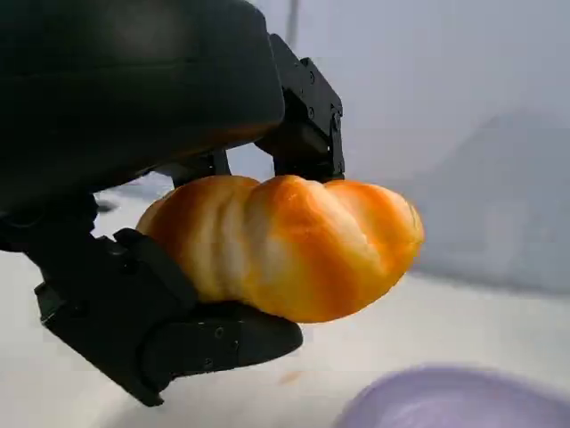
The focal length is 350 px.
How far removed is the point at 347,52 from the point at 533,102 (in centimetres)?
19.8

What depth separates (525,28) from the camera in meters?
0.337

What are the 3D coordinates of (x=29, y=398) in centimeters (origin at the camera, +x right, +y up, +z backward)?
(-13.4, -9.5, -17.9)

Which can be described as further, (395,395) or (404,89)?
(404,89)

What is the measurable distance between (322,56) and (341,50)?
0.022m

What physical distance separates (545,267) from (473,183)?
130mm

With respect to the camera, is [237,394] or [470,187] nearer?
[237,394]

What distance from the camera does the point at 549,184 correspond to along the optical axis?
37.0 centimetres

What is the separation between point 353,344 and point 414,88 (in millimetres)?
276

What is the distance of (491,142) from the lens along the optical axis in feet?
1.224

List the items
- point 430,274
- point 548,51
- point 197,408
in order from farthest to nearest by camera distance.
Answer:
point 430,274 > point 548,51 > point 197,408

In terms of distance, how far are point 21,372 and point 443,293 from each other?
1.215 feet

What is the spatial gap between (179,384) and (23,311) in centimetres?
13.2

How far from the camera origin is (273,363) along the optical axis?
0.234m

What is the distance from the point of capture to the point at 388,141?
1.317ft

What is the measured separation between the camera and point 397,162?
1.331ft

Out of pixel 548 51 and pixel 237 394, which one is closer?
pixel 237 394

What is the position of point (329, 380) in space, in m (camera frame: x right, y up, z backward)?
(0.026, -0.107, -0.227)

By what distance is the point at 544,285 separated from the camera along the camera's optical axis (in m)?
0.405

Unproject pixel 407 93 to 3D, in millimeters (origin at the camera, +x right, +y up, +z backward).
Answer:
(129, 134, -382)

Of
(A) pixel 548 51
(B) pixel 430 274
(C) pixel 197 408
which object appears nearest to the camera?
(C) pixel 197 408

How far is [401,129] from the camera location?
0.394m

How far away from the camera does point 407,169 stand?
1.330 ft
